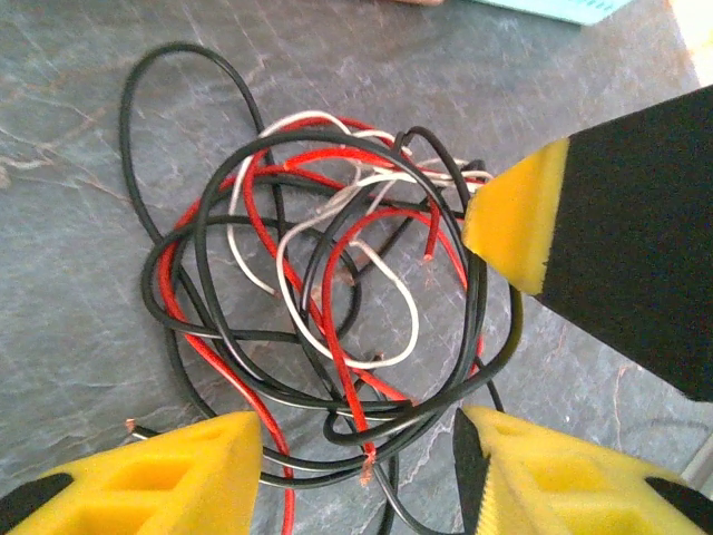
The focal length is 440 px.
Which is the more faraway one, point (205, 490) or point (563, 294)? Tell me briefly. Point (563, 294) lies farther out.
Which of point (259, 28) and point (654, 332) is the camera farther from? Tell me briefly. Point (259, 28), it's more distant.
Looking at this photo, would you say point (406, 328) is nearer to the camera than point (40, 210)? No
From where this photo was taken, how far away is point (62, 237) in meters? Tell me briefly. It's 0.133 metres away.
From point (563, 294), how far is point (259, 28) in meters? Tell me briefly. Roughly 0.172 metres.
